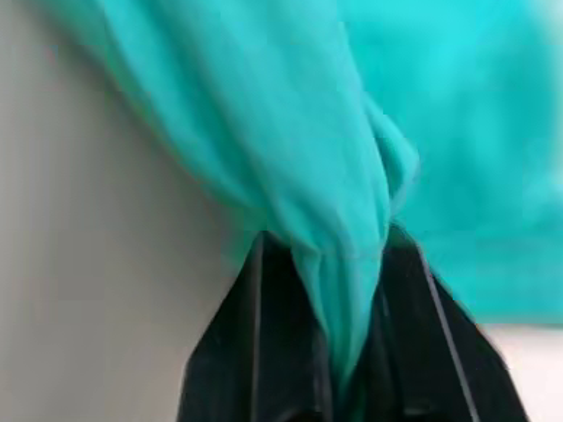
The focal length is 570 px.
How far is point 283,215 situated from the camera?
6.8 cm

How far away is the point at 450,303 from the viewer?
0.216 feet

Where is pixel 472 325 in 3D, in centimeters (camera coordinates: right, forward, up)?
(2.2, 6.5, -1.3)

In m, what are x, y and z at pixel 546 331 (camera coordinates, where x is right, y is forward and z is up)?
(0.083, 0.176, -0.037)

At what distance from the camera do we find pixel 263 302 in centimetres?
6.4

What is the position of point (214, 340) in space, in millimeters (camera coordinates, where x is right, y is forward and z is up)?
(-7, 63, -14)

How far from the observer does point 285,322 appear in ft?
0.205

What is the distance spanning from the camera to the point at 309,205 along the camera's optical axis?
68 mm

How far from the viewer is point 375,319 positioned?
64 millimetres

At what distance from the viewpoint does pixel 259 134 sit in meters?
0.070

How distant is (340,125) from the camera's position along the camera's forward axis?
70 mm

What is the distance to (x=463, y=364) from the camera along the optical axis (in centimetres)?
6.2
